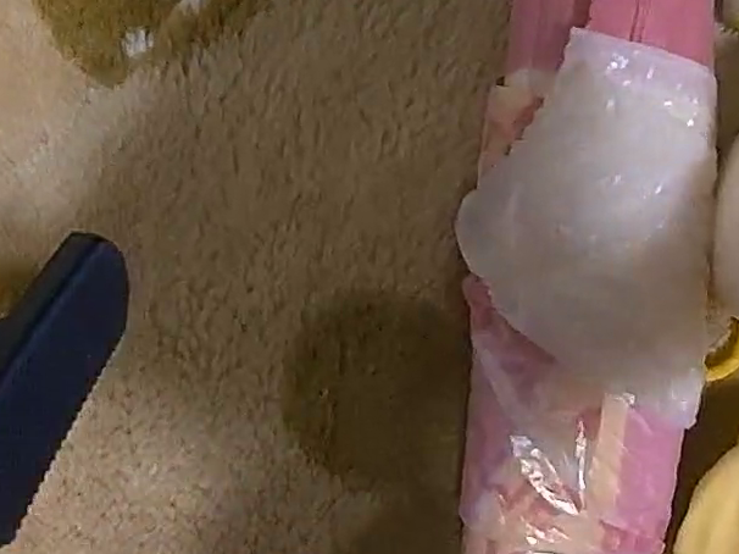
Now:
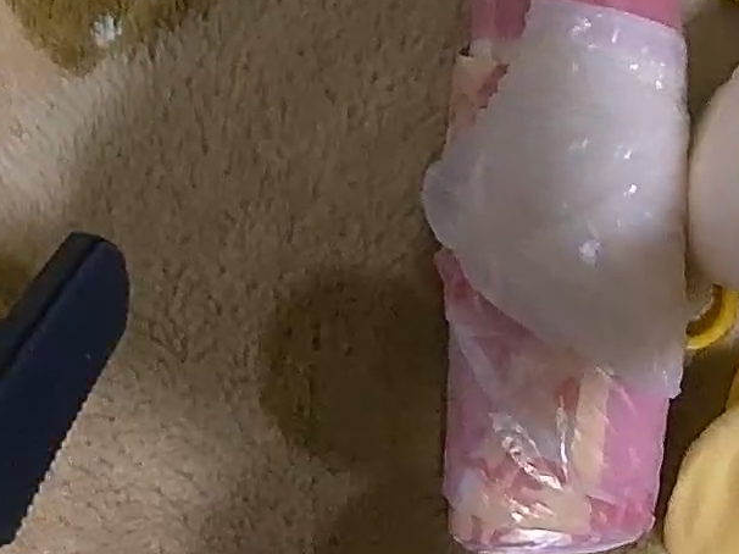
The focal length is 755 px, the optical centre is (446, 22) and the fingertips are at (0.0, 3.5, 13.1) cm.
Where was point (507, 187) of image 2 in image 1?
[539, 219]
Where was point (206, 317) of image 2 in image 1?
[231, 335]
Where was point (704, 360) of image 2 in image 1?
[720, 392]
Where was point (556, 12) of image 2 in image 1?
[595, 48]
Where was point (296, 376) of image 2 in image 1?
[320, 397]
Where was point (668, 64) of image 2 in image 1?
[701, 101]
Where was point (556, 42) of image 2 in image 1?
[593, 77]
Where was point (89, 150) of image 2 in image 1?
[117, 162]
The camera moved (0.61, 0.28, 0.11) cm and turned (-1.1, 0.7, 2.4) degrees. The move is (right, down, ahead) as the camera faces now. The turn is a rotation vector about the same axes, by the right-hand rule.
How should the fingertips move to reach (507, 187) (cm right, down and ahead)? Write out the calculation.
In image 1: (539, 219)
Lens distortion: too large to triangulate
Depth ≈ 13.0 cm
Right of the camera = (x − centre x) × depth / focal length = (507 − 446) × 13.0 / 755 = 1.1 cm
Down from the camera = (y − centre y) × depth / focal length = (187 − 22) × 13.0 / 755 = 2.8 cm
Offset = (right, down, depth) − fingertips = (1.1, 2.8, 13.0) − (0.0, 3.5, 13.1) = (1.1, -0.7, -0.1) cm
Is that point where the fingertips would close? yes
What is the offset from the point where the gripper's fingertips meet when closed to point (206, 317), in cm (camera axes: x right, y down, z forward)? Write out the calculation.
In image 1: (231, 335)
Lens distortion: too large to triangulate
Depth ≈ 14.3 cm
Right of the camera ≈ -5.0 cm
Down from the camera ≈ 6.2 cm
Offset = (right, down, depth) − fingertips = (-5.0, 6.2, 14.3) − (0.0, 3.5, 13.1) = (-5.0, 2.7, 1.2) cm
Is that point where the fingertips would close? no
